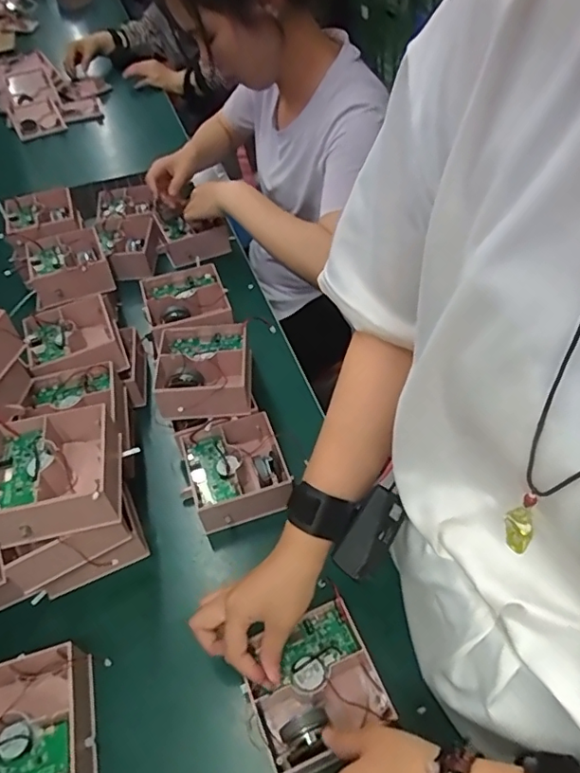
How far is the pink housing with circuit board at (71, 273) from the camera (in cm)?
77.6
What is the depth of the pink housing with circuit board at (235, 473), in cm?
58.5
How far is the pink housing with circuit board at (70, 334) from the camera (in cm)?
66.8
